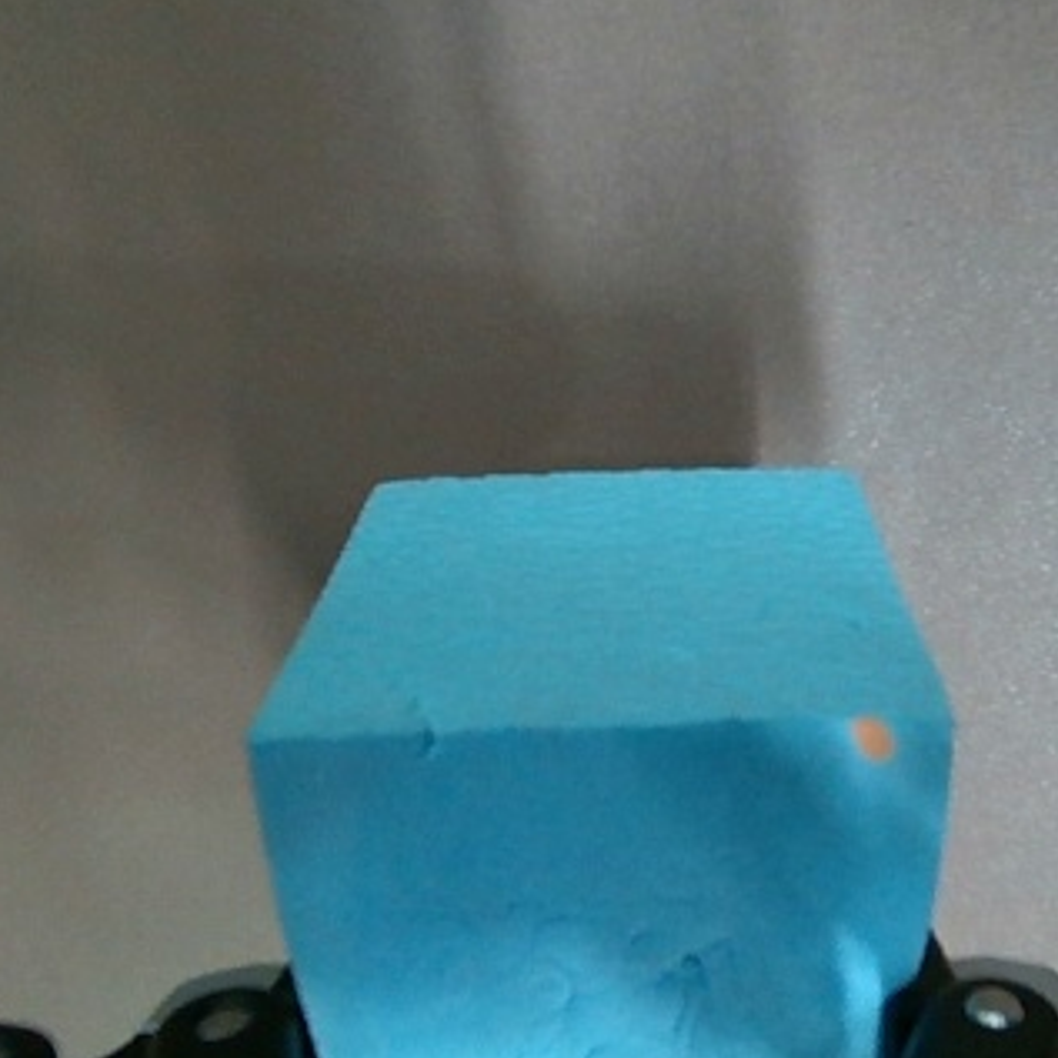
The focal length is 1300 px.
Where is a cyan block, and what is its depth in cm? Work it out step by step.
Position in the image: (602, 732)
Edges: (268, 839), (939, 839)
Size in the image = 939 - 268 = 671 px
Physical size: about 5.7 cm
Distance = focal length * physical size / size in the image = 1300 * 5.7 / 671 = 11.0 cm
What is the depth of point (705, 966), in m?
0.113
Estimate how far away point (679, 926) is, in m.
0.111
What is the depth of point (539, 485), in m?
0.160
